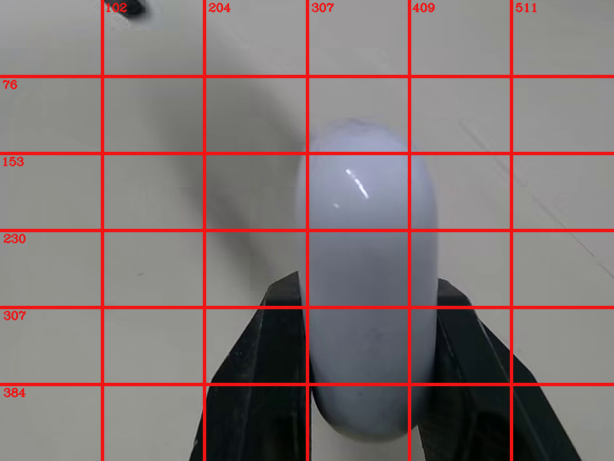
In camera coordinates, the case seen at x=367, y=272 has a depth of 59 mm.
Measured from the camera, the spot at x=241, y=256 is 211 mm away.
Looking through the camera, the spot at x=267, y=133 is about 263 mm away.
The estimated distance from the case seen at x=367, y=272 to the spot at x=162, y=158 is 212 mm.
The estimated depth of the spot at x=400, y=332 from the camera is 61 mm.
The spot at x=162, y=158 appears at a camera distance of 245 mm.
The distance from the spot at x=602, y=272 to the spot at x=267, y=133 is 203 mm.
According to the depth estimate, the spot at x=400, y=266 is 60 mm from the camera.
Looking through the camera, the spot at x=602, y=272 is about 213 mm away.
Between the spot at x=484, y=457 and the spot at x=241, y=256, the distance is 166 mm.
